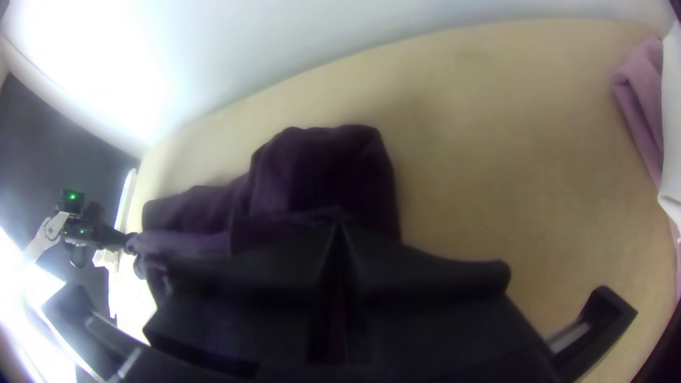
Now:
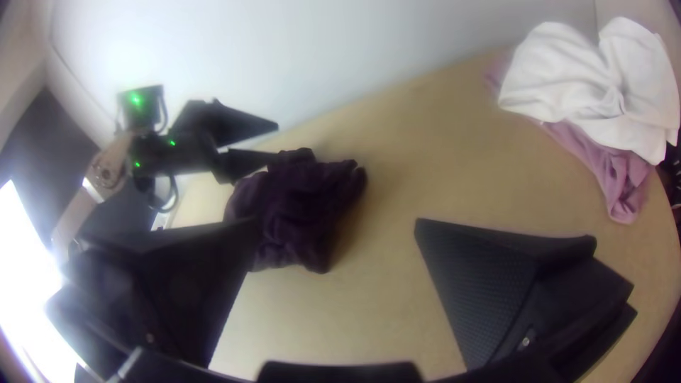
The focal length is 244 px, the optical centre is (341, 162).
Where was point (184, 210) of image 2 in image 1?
[135, 195]
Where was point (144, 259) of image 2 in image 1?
on the gripper
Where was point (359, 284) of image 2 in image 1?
out of view
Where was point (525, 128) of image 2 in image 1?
[655, 240]
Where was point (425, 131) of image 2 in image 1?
[488, 190]
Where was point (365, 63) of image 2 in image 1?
out of view
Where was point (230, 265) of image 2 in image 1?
on the gripper
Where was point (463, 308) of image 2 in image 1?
on the gripper
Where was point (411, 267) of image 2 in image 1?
out of view
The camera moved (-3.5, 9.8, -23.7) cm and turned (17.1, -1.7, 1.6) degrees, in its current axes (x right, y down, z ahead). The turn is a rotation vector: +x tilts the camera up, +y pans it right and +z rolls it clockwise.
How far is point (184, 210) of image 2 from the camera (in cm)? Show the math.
In image 1: (135, 195)
Lens distortion: too large to triangulate
Depth ≈ 73.2 cm
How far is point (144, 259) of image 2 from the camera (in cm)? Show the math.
In image 1: it moves with the camera, so can't triangulate
Depth ≈ 4.0 cm
